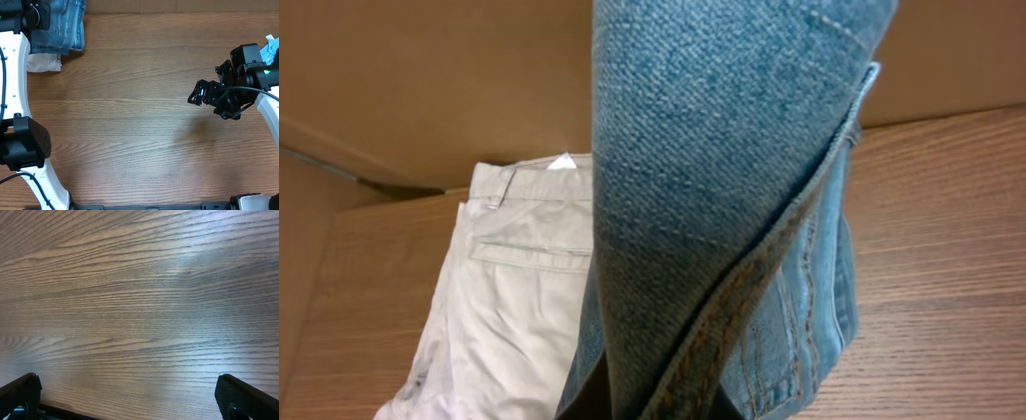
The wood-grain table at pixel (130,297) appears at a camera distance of 276 mm.
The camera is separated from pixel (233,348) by 244 mm.
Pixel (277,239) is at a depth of 190 mm.
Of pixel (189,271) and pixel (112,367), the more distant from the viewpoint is pixel (112,367).
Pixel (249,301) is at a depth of 219 mm.
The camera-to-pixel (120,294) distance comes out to 280 mm.
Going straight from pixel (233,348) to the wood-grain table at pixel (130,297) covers 152 mm.
